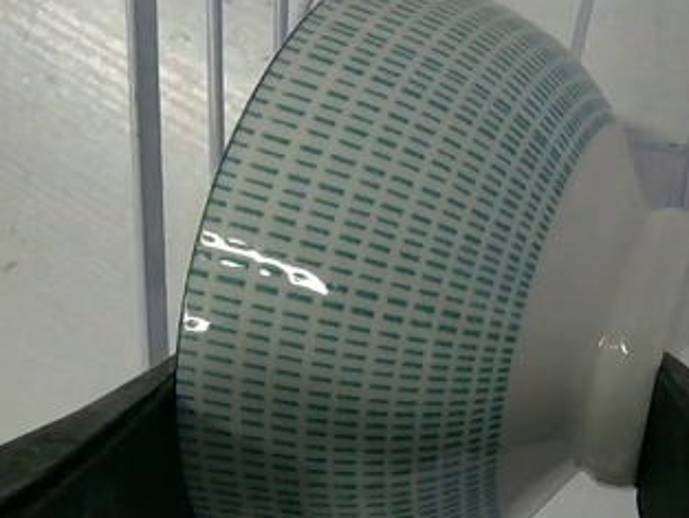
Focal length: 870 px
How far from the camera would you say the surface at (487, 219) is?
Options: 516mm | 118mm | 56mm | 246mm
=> 118mm
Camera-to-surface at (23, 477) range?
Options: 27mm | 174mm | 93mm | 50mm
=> 93mm
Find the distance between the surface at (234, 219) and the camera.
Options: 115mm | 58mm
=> 115mm
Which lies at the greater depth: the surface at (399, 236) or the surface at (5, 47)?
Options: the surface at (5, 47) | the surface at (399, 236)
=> the surface at (5, 47)
